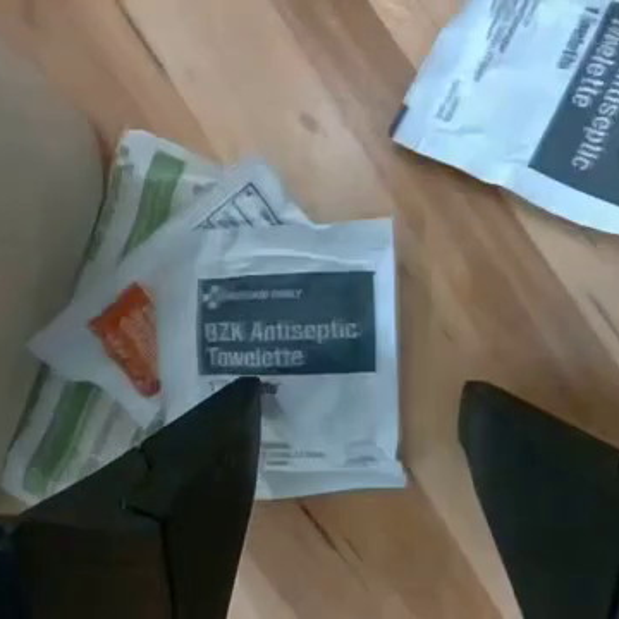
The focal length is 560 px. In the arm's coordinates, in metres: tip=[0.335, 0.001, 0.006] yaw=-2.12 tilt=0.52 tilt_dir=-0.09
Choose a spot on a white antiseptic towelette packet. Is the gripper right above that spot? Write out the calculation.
White antiseptic towelette packet: pixel (284, 351)
Going straight down, the gripper lands at: (377, 414)
Offset right in the image ≈ -0.018 m
Offset up in the image ≈ 0.012 m
Image right, in the arm's axes = (cos(yaw), sin(yaw)) = (cos(-2.12), sin(-2.12)) = (-0.522, -0.853)
Image up, in the arm's axes = (-sin(yaw), cos(yaw)) = (0.853, -0.522)
Move = offset right × image right + offset up × image up = -0.018 × (-0.522, -0.853) + 0.012 × (0.853, -0.522) = (0.020, 0.009) m
Target = tip + move = (0.335, 0.001) + (0.020, 0.009) = (0.355, 0.010) m
Distance to move = √(0.020² + 0.009²) = 0.022 m
Lined up (within 0.02 m)? 0.022 ≥ 0.02, so no
